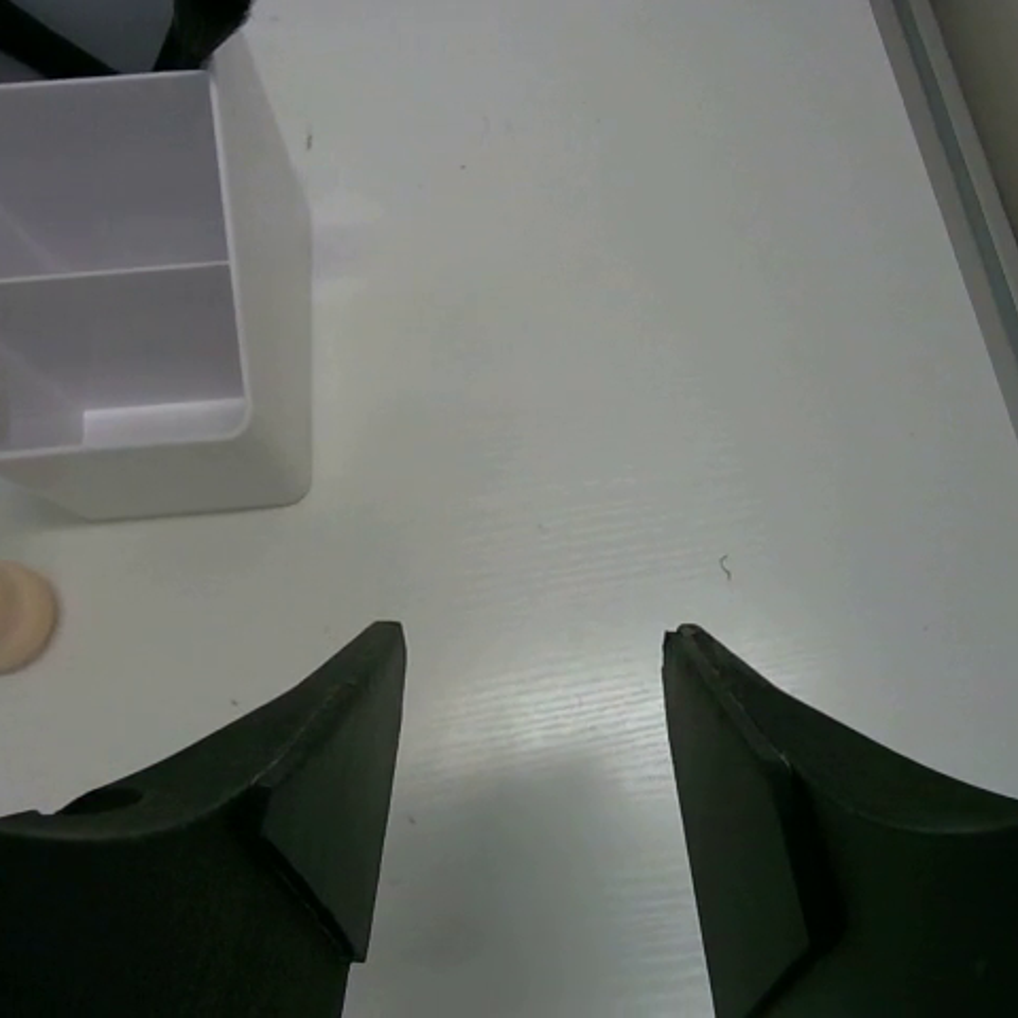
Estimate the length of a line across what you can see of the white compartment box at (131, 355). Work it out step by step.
Actual size ≈ 14.3 cm
Edge pixels: (86, 78), (157, 514)
Size in the image = √((157 − 86)² + (514 − 78)²) = 442 px
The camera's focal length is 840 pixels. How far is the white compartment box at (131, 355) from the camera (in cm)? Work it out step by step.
Distance from the camera = focal length × actual size / size in the image = 840 × 14.3 / 442 = 27.2 cm
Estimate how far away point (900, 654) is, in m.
0.30
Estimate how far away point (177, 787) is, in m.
0.08
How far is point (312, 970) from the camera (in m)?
0.09
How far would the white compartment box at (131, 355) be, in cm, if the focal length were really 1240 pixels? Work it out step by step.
Distance from the camera = focal length × actual size / size in the image = 1240 × 14.3 / 442 = 40.1 cm
